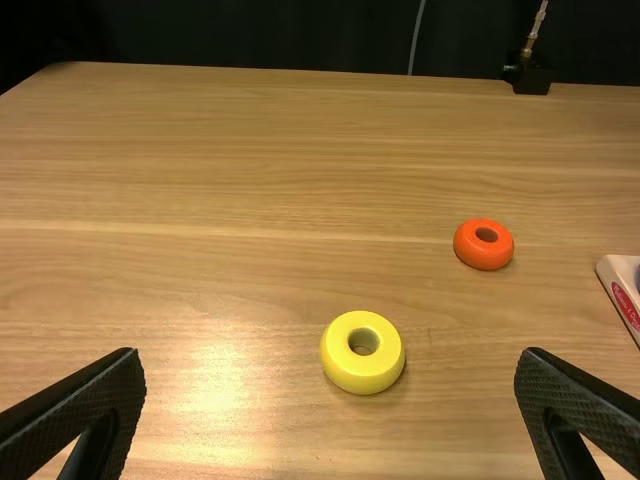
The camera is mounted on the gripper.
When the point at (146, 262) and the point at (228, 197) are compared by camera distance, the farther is the point at (228, 197).
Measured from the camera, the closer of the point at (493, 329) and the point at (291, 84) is the point at (493, 329).
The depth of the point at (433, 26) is 21in.
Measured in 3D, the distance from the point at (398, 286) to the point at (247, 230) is 5in.
